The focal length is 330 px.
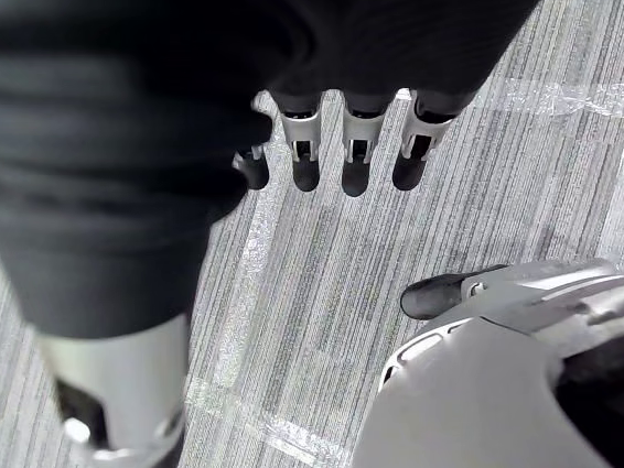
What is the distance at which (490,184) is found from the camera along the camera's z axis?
0.536 metres

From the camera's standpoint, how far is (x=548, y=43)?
53.0cm

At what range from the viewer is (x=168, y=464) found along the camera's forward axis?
0.261 feet

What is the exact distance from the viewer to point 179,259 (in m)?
0.065

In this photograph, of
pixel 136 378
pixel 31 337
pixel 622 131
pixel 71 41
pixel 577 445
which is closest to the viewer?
pixel 71 41

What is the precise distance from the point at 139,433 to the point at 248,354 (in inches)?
23.22

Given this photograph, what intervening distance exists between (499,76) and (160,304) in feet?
2.094

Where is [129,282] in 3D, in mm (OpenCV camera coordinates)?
(-34, 9, 60)

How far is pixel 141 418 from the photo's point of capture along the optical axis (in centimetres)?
7.0

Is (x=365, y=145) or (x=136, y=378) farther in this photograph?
(x=365, y=145)

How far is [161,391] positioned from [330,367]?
55.1cm

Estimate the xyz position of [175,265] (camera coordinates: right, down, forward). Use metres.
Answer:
(-0.027, 0.006, 0.065)

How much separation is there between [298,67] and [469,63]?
1.53 inches

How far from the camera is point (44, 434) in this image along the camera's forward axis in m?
0.730

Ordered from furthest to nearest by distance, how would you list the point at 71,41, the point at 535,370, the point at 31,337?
the point at 31,337, the point at 535,370, the point at 71,41

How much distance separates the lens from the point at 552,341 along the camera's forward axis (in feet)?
0.523

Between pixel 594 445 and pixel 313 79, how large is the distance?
16.7 centimetres

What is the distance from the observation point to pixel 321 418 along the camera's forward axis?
0.581 meters

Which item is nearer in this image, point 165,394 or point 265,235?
point 165,394

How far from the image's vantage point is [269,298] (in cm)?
62.0

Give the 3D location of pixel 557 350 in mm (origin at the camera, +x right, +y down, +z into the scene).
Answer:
(112, 53, 154)

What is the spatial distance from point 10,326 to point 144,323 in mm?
1025

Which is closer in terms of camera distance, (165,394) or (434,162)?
(165,394)
